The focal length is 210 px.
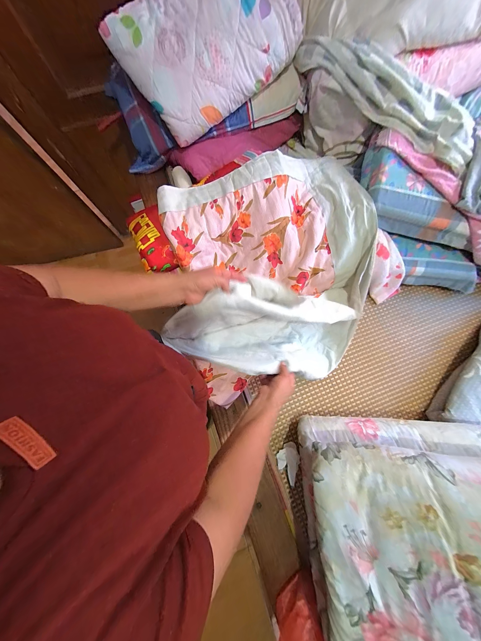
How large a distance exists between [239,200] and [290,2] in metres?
0.52

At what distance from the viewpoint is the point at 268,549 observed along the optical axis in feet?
1.79

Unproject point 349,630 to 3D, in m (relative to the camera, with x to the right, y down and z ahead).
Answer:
(0.184, 0.523, 0.351)

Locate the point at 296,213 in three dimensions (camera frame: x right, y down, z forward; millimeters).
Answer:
(161, -308, 598)

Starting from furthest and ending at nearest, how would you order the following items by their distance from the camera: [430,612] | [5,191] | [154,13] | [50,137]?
[5,191] → [50,137] → [154,13] → [430,612]

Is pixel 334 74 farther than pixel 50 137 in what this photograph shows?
No

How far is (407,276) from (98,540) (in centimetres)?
83.2

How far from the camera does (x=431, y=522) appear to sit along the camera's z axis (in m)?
0.34

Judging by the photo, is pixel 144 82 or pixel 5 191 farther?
pixel 5 191

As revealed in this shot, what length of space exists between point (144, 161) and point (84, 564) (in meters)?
0.95

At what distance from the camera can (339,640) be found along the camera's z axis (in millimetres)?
355

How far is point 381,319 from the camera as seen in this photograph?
26.39 inches

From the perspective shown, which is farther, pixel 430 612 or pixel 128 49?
pixel 128 49

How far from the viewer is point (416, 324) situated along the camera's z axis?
672 mm

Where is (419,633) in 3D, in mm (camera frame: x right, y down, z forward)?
(281, 491, 326)

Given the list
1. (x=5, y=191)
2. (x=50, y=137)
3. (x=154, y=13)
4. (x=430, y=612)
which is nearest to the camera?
(x=430, y=612)

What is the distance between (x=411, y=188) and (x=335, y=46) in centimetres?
43.5

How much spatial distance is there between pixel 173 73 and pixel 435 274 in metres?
0.92

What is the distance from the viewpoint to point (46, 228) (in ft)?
3.60

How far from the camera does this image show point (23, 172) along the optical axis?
34.27 inches

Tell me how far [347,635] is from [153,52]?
1.31 m

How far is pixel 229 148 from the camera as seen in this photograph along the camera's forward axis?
69.2cm

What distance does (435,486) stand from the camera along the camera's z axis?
0.35 metres
